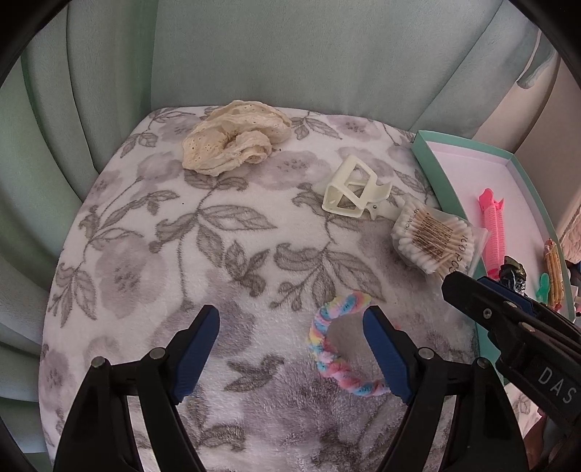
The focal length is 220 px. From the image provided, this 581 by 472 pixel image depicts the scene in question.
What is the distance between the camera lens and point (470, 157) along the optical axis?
0.230 m

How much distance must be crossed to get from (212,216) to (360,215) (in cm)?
11.7

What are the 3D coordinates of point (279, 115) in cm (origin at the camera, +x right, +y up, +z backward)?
(-1.0, 13.0, -18.9)

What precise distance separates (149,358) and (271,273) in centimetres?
9.8

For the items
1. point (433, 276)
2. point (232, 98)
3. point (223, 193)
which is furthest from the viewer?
point (232, 98)

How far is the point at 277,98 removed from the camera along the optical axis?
0.824 feet

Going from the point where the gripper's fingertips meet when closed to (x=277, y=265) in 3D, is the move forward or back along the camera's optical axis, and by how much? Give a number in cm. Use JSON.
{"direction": "forward", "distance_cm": 2.3}

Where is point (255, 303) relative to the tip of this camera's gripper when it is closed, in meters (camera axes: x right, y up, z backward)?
(-0.022, 0.000, -0.009)

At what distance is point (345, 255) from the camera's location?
16.3cm

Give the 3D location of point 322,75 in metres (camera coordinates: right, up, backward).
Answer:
(0.042, 0.219, -0.215)

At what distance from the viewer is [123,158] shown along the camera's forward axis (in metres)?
0.198

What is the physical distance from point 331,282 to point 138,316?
0.138m

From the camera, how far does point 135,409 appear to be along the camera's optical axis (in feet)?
0.296

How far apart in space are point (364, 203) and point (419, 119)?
0.230 m

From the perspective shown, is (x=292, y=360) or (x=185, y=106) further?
(x=185, y=106)

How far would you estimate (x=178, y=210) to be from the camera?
0.169 metres

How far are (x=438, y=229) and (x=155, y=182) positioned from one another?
0.828ft

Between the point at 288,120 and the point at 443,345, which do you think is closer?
the point at 443,345

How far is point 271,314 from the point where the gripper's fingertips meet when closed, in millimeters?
14

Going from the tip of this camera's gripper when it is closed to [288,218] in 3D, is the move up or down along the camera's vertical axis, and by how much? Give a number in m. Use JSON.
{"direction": "up", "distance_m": 0.060}

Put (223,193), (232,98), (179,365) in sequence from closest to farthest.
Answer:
(179,365)
(223,193)
(232,98)

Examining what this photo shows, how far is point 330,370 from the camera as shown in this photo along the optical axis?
0.368 ft

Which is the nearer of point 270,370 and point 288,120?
point 270,370

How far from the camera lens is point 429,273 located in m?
0.138

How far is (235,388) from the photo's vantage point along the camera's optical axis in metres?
0.111

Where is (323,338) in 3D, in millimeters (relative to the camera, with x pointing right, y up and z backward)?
(20, -51, -121)

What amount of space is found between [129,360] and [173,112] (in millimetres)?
308
